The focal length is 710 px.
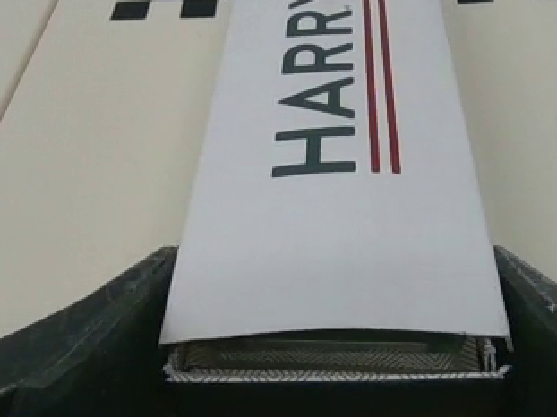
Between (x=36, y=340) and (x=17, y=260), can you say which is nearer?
(x=36, y=340)

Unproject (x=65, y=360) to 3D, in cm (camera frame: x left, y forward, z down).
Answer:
(2.6, 9.0, 1.9)

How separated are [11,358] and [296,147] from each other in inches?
2.85

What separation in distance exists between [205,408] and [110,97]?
5.07 inches

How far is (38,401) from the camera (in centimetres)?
7.9

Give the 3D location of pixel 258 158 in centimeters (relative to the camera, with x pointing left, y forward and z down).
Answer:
(0.4, 14.4, -1.0)

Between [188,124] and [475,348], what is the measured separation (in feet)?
0.396

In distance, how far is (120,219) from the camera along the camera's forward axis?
18.2 centimetres

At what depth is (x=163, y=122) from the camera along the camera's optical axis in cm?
20.7

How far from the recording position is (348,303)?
114 mm

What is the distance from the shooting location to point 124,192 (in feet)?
0.619

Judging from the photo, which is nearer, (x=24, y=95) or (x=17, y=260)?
(x=17, y=260)

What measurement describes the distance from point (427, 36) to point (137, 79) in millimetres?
97

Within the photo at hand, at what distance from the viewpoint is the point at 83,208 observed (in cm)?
18.6

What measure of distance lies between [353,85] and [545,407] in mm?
84

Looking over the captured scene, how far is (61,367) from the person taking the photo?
0.286 ft

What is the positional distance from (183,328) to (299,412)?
2.3 centimetres

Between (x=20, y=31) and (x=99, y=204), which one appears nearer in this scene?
(x=99, y=204)

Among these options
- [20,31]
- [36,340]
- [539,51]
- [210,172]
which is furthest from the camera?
[20,31]

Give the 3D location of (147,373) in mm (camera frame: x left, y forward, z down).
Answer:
(21, 117, 27)

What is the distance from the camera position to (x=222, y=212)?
13.4cm

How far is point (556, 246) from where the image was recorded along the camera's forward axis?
0.161 meters

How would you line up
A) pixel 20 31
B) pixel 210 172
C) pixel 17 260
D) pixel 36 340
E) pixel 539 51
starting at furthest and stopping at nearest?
pixel 20 31
pixel 539 51
pixel 17 260
pixel 210 172
pixel 36 340
